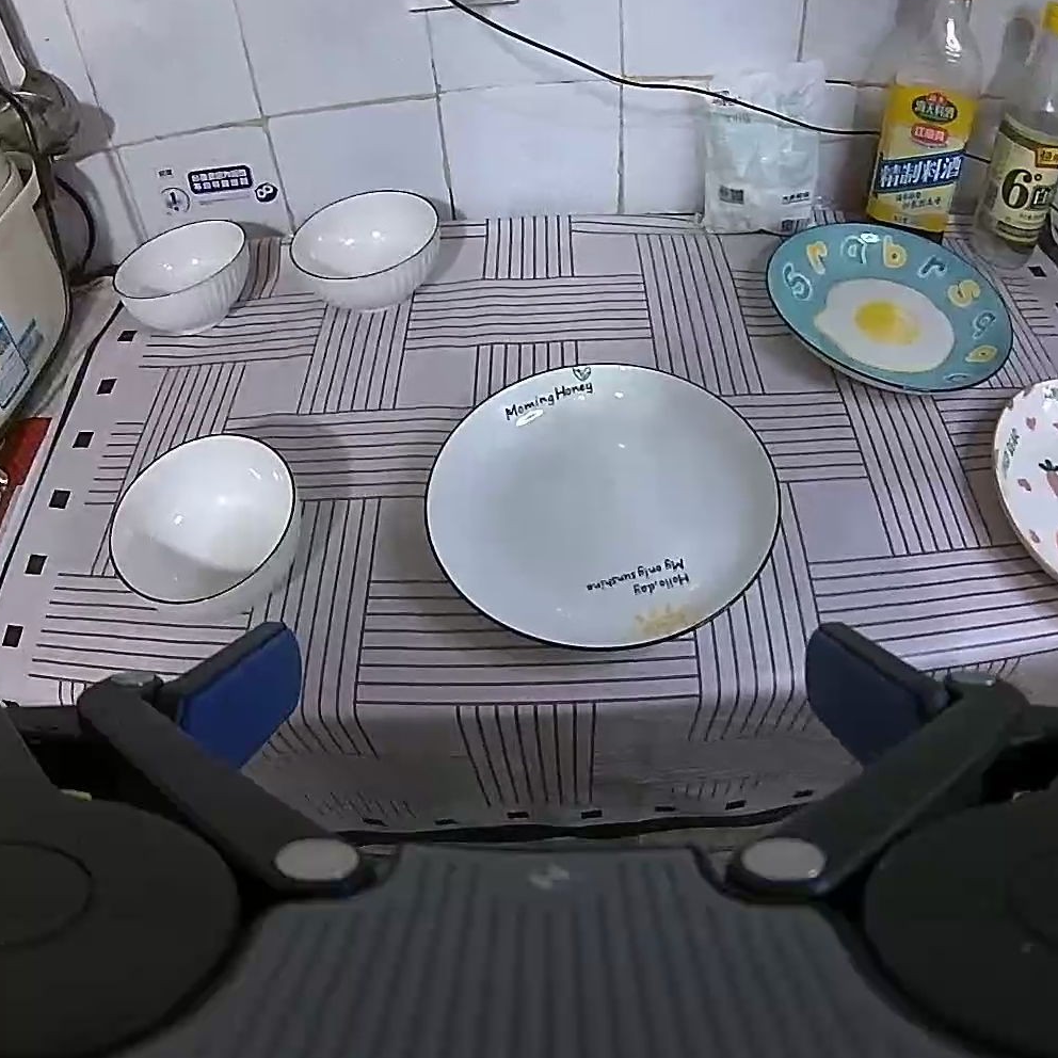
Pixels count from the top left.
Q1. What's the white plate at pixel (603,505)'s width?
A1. About 20.0 cm.

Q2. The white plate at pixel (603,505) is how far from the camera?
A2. About 47.2 cm from the camera.

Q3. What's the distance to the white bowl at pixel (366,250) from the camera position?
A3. Somewhere near 62.7 cm.

